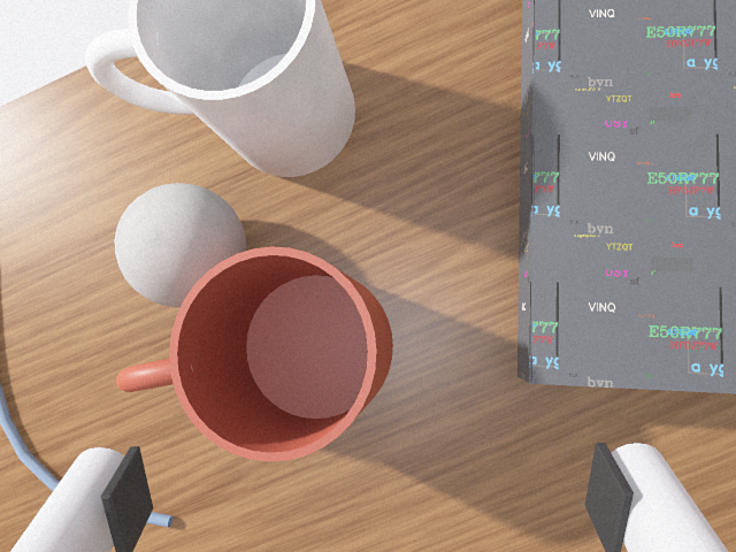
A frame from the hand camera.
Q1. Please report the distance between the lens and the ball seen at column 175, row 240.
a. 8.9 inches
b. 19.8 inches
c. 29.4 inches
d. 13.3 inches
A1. a

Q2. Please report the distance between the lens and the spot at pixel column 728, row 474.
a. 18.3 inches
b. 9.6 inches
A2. b

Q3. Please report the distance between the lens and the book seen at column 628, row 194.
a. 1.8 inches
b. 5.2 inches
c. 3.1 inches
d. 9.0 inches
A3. d

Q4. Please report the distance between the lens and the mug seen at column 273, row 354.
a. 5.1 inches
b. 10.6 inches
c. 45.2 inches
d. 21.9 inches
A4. b

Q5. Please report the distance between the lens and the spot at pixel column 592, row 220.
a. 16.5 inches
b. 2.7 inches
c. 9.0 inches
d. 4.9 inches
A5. c

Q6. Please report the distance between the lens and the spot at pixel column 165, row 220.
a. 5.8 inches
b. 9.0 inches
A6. b

